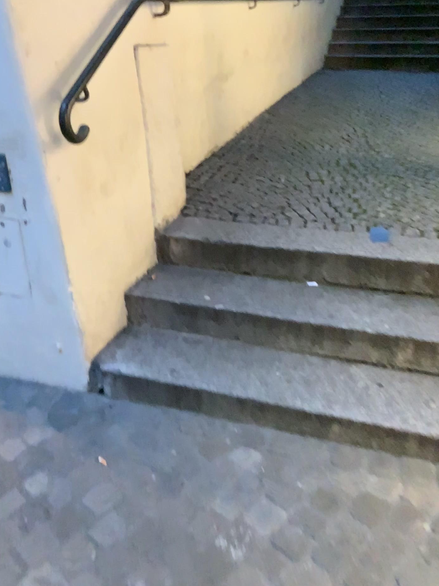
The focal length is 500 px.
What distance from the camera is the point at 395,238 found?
211 centimetres

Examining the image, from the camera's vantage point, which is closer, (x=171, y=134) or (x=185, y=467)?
(x=185, y=467)

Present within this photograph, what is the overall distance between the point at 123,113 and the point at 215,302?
2.63ft

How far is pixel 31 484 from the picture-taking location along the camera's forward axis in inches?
60.2

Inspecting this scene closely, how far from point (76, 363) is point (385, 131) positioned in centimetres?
304

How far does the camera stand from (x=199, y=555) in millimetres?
1302

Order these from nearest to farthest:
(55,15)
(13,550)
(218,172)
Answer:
(13,550), (55,15), (218,172)

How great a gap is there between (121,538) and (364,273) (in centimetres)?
130

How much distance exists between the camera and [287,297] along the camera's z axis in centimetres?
198

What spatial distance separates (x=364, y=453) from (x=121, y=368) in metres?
0.88

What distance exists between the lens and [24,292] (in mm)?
1819

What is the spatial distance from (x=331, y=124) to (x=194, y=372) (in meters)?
2.94

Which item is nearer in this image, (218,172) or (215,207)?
(215,207)

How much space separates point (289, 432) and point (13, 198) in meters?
1.20

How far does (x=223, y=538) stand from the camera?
4.42ft

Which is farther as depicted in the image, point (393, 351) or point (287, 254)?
point (287, 254)

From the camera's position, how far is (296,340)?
1879mm

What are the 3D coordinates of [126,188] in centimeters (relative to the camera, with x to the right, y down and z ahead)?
(-37, -41, 200)

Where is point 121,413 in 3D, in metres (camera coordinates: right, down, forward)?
(-0.35, 0.42, 1.79)

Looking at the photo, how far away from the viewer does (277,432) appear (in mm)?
1684

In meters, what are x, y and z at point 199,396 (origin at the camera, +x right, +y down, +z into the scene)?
(-0.07, 0.36, 1.78)

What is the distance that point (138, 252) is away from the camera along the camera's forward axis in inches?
83.7

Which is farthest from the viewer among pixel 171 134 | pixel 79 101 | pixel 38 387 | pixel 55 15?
pixel 171 134
